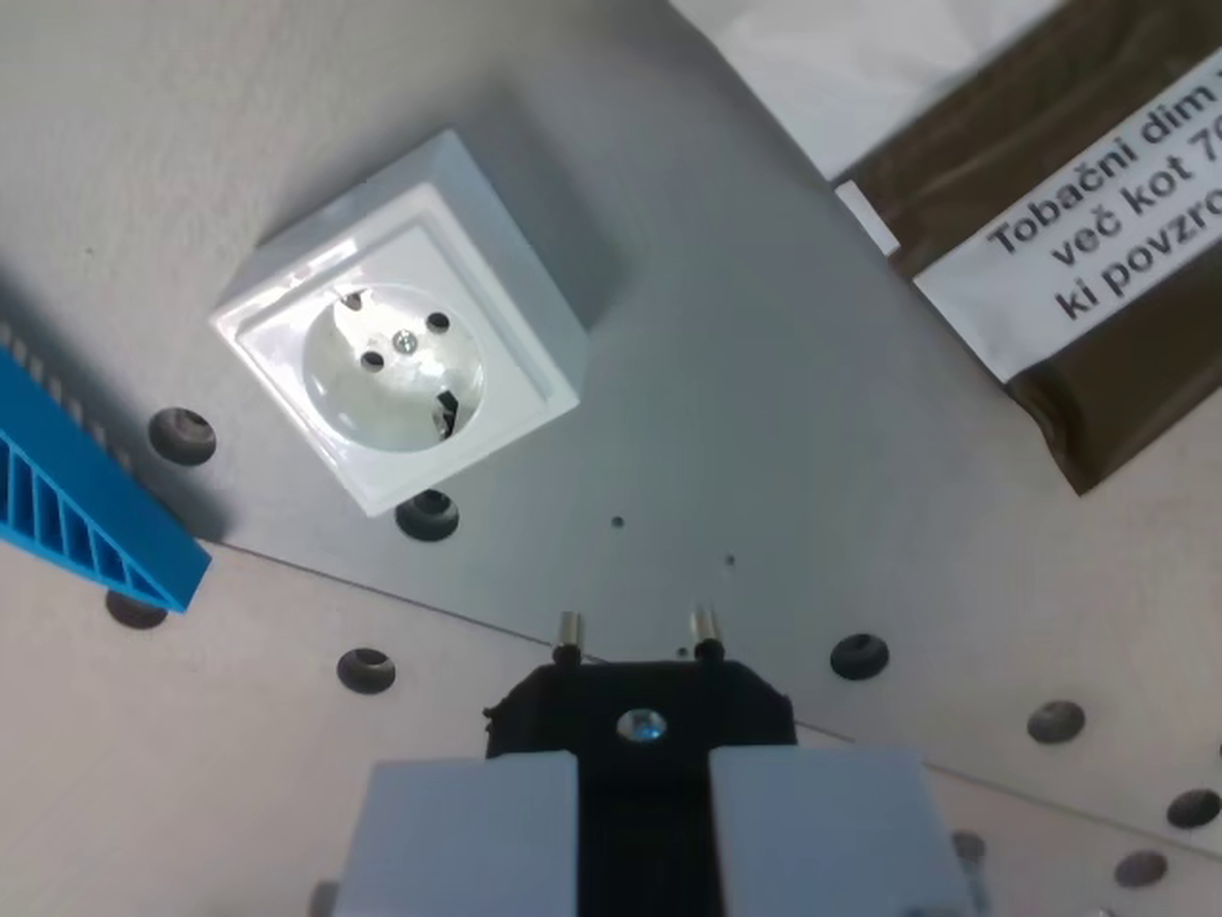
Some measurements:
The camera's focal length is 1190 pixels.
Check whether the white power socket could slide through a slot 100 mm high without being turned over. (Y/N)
Y
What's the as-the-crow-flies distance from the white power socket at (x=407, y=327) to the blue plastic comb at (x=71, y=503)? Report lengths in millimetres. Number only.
96
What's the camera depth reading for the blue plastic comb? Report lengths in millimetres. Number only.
292
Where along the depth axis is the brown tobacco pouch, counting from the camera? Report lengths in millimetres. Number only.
276
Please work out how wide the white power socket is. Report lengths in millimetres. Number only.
70
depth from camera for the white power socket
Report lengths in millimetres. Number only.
273
